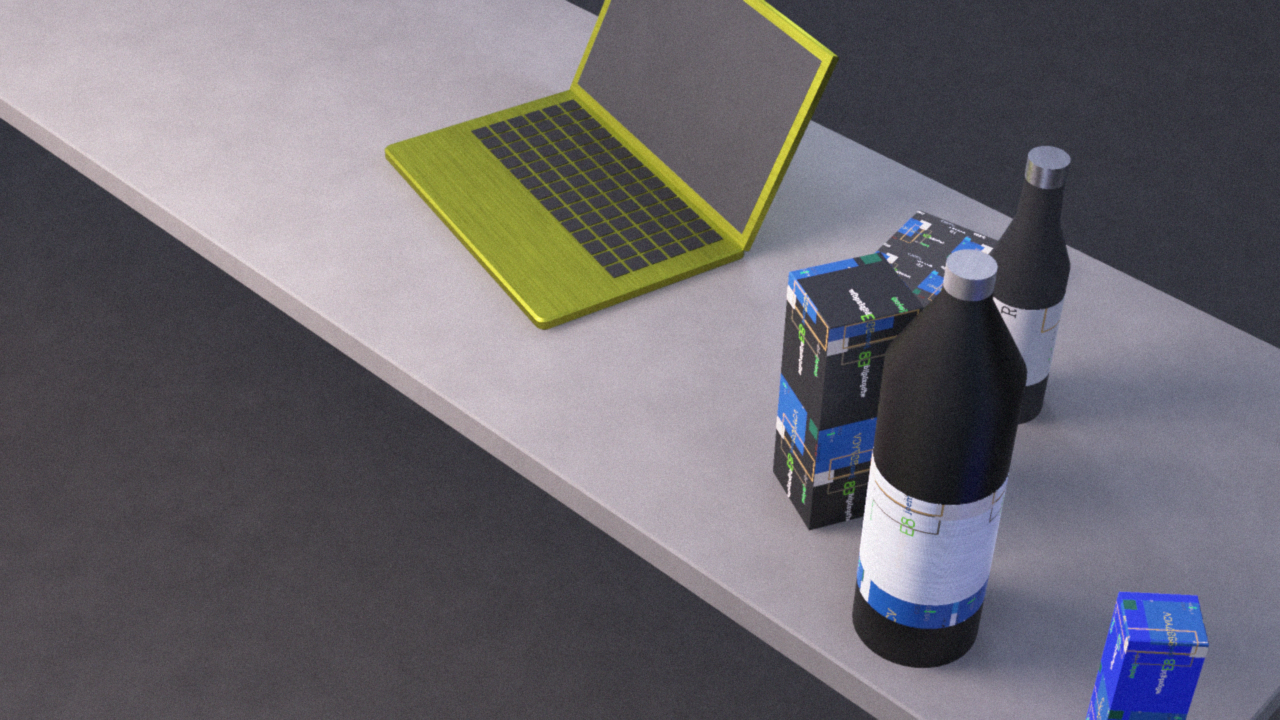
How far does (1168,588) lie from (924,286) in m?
0.353

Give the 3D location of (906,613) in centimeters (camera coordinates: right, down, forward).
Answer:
(17.7, 16.9, 123.7)

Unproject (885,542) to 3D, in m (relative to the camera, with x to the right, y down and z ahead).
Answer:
(0.160, 0.119, 1.213)

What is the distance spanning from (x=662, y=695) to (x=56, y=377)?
0.971 m

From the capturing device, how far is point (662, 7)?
1.707 metres

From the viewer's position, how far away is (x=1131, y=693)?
1100mm

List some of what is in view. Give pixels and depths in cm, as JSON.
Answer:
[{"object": "box", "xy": [835, 382], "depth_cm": 127.9}, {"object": "laptop", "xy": [629, 156], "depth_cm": 172.1}]

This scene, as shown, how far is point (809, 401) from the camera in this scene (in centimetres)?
130.9

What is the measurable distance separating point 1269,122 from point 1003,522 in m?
1.883

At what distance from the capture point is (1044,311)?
1389 millimetres

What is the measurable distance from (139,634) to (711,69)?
996 mm

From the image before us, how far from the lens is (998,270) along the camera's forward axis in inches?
54.44

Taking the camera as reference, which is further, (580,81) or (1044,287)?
(580,81)

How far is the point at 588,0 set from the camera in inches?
130.07

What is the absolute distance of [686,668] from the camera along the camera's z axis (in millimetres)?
2123

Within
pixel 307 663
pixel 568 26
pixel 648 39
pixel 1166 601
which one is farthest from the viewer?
pixel 307 663

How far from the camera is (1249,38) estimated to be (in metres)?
3.233
